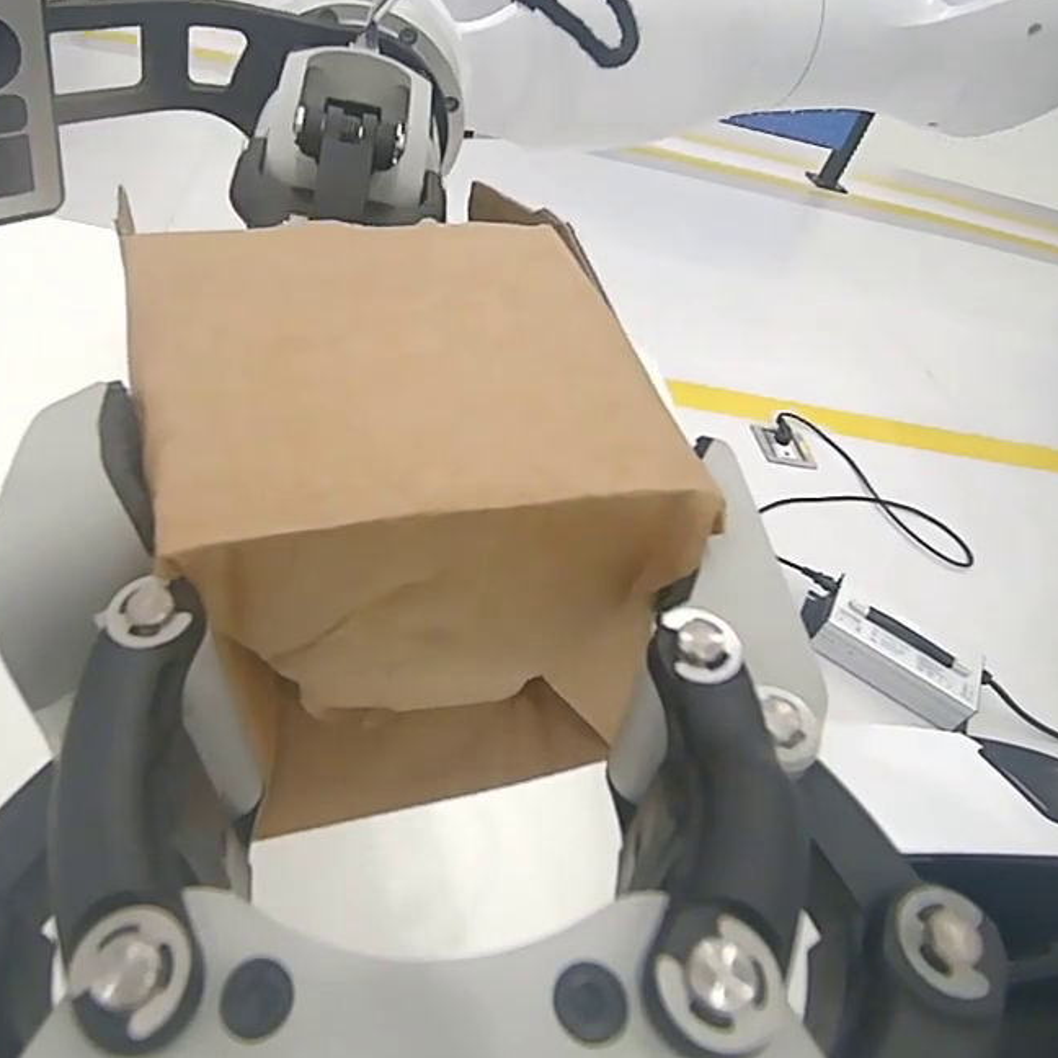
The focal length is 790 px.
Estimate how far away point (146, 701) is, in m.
0.078
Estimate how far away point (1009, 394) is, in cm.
210.5
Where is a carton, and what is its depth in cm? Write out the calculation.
Pixel: (397, 389)
Opposite edges: (155, 531), (670, 417)
Size in pixels = sqrt((670 - 155)**2 + (531 - 417)**2) = 527 px
Real size ~ 6.7 cm
Depth = focal length * real size / size in pixels = 790 * 6.7 / 527 = 10.0 cm
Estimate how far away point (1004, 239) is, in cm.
304.1
